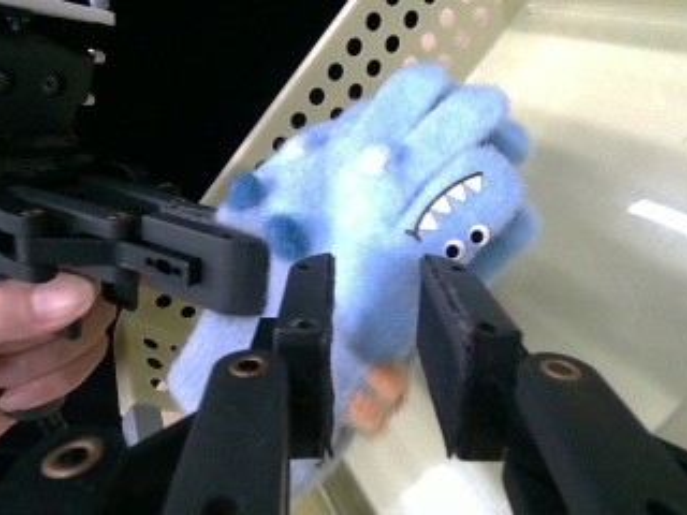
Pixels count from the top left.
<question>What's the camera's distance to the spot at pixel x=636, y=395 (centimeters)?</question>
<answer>about 15.4 centimeters</answer>
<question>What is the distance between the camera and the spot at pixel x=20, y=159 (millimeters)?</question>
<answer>about 160 millimeters</answer>
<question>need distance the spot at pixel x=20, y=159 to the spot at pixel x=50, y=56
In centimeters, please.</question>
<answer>about 3.9 centimeters</answer>
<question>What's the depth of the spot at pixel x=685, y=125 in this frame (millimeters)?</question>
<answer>about 179 millimeters</answer>
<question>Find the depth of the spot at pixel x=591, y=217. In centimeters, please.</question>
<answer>about 18.9 centimeters</answer>
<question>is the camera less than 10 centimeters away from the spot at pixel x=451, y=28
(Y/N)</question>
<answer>N</answer>
